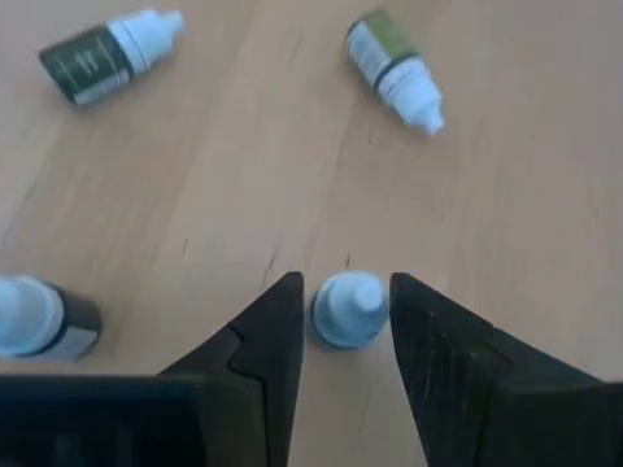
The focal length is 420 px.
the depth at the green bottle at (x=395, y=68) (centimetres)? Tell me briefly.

Roughly 14.3cm.

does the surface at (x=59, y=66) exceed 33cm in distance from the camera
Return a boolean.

false

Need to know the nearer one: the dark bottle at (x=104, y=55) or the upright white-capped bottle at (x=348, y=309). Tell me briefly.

The closer one is the upright white-capped bottle.

